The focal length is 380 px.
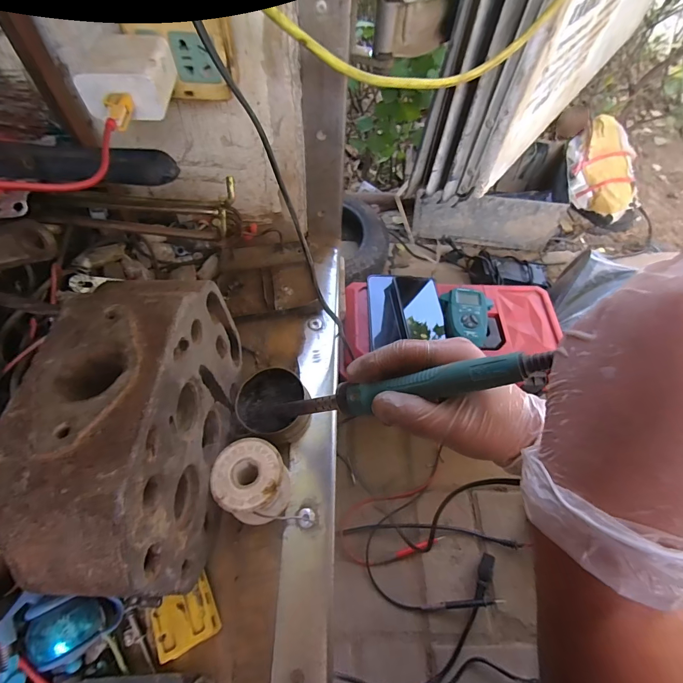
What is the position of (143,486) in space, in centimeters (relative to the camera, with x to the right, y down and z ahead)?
(-10.1, 7.4, 19.3)

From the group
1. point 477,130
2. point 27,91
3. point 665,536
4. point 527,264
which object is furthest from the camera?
point 527,264

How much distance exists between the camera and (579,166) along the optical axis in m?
1.021

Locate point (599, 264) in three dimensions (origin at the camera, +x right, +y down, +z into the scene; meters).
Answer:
(0.518, -0.155, 0.759)

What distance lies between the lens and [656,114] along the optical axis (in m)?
1.272

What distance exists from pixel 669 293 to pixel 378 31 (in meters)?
0.370

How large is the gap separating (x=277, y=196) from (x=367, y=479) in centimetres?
46.4

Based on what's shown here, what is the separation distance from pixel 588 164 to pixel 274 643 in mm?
1234

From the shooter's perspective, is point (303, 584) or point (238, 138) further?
point (238, 138)

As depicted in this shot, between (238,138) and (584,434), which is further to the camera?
(238,138)

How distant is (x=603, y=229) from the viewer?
3.432ft

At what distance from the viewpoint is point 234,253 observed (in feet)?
1.439

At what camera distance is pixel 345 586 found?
1.831 feet

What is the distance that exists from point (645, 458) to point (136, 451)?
21.1 cm

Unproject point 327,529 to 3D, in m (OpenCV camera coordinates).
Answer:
(-0.012, 0.161, 0.324)

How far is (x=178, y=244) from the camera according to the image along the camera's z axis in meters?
0.443

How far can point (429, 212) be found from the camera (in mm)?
860

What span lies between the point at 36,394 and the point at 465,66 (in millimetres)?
480

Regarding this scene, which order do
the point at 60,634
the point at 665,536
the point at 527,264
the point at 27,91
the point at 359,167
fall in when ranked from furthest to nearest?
the point at 359,167, the point at 527,264, the point at 27,91, the point at 60,634, the point at 665,536

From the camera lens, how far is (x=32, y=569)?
182mm

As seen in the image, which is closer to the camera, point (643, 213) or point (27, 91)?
point (27, 91)

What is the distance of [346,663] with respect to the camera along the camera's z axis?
517 millimetres

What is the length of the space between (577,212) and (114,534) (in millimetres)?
1268
